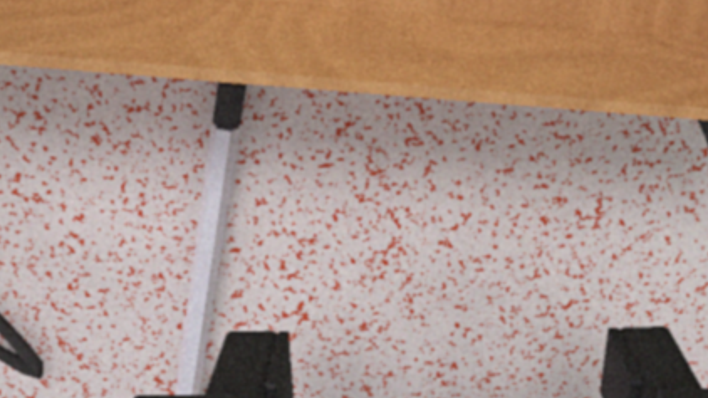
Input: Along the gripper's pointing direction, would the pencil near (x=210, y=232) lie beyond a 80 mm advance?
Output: nope
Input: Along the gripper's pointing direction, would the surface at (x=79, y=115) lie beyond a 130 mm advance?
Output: nope
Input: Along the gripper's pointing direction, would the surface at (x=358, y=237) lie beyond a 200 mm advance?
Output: nope
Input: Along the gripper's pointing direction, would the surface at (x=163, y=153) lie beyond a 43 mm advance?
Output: yep
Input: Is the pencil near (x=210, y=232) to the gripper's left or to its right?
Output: left
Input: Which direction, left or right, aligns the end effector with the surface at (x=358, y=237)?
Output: left
